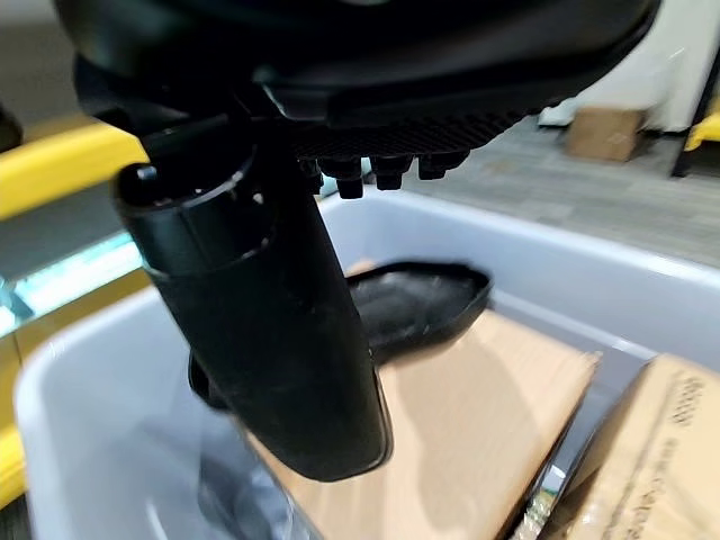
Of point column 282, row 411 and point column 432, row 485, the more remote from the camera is point column 432, row 485.
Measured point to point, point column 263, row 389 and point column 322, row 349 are 0.015 metres apart.
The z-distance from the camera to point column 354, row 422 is 0.080 metres.
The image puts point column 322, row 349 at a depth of 0.068 metres.
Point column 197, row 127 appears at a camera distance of 0.051 metres.
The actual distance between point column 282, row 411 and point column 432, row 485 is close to 0.195 metres.
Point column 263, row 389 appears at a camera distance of 0.069 metres.
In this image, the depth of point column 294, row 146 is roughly 0.062 metres.
